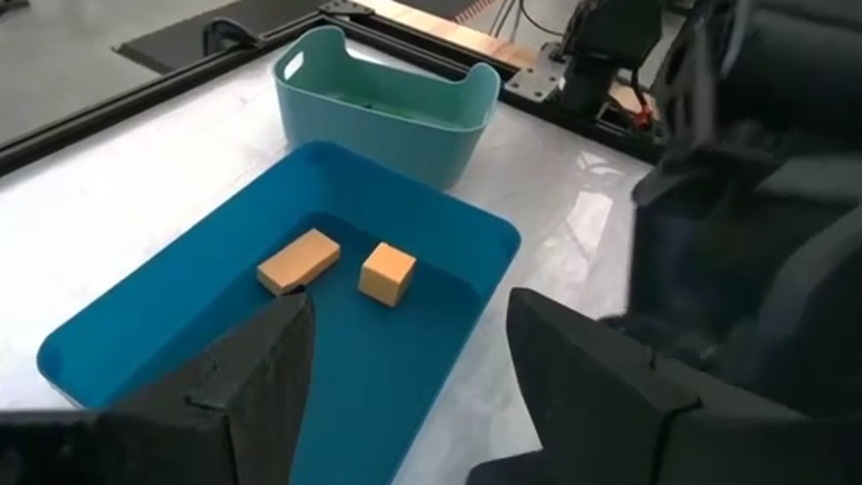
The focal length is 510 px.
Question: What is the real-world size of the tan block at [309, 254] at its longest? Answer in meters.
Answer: 0.064

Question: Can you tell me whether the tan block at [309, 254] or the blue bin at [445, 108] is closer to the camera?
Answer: tan block

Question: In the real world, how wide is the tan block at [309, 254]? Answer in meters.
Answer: 0.033

